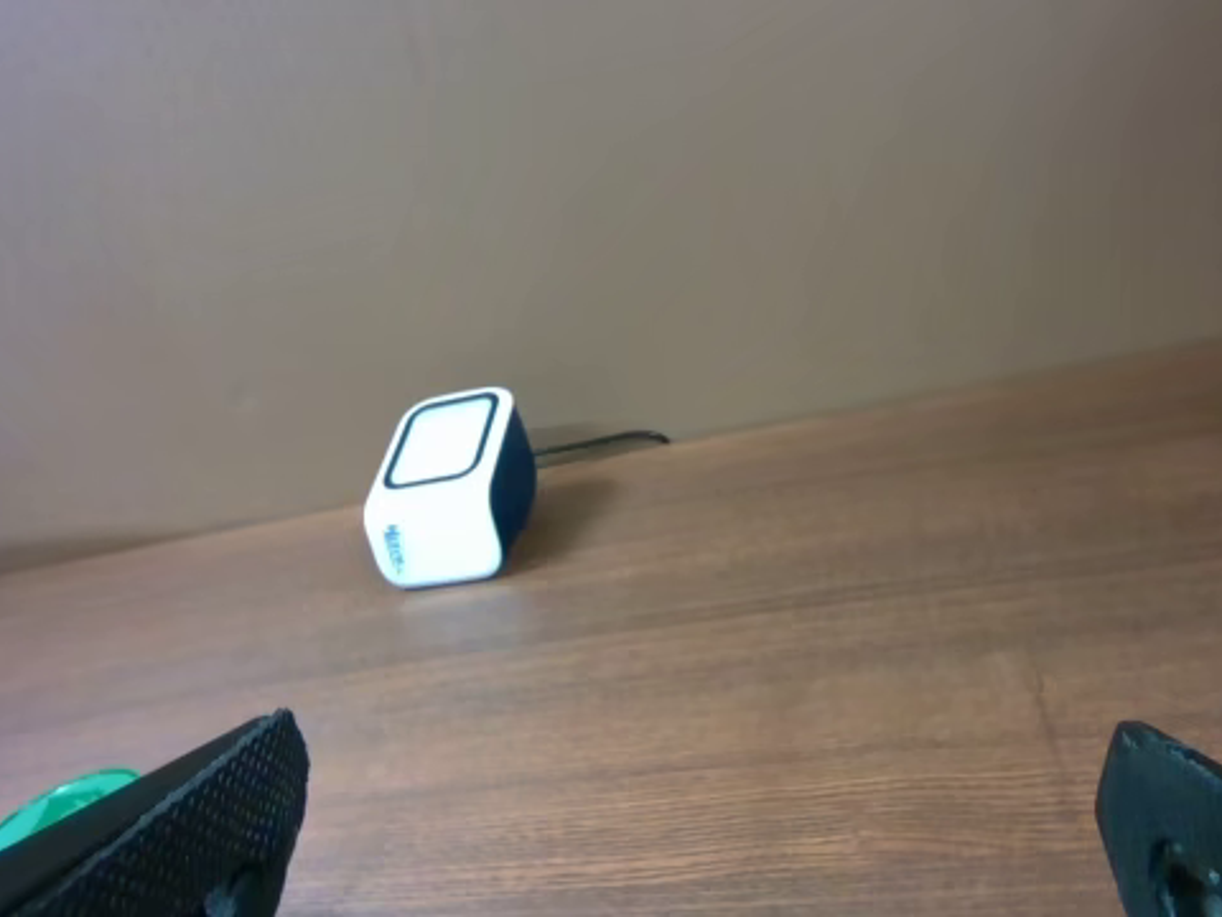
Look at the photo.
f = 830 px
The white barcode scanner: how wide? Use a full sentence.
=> To grasp the white barcode scanner, the gripper must open about 11.5 centimetres.
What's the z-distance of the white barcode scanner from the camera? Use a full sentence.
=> The distance from the camera to the white barcode scanner is 51.1 centimetres.
